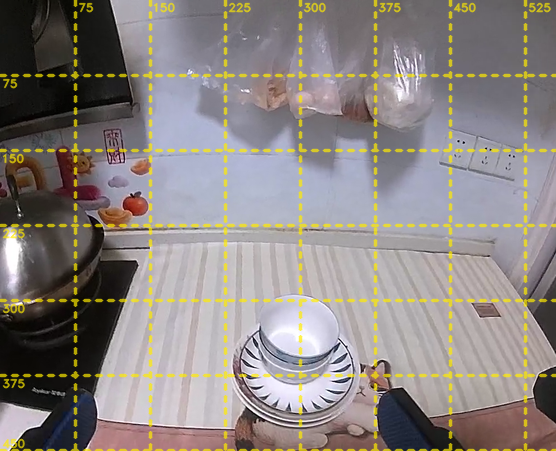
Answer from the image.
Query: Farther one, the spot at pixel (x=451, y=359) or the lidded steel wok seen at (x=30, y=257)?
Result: the spot at pixel (x=451, y=359)
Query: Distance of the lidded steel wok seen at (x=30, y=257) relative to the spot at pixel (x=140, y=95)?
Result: about 38.6cm
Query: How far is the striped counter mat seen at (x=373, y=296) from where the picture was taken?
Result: about 71.7cm
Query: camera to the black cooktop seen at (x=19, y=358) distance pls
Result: about 45.5cm
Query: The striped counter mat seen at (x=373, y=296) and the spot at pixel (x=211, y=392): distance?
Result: about 41.1cm
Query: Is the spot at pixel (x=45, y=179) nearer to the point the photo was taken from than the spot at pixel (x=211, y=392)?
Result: no
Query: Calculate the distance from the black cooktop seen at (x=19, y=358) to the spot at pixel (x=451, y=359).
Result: about 83.9cm
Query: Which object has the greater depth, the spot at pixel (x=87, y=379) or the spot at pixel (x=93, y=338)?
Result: the spot at pixel (x=93, y=338)
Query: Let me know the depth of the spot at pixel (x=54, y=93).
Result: about 50.5cm
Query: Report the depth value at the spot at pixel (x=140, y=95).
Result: about 62.1cm
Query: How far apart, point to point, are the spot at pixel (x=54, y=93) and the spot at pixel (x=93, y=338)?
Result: about 47.8cm
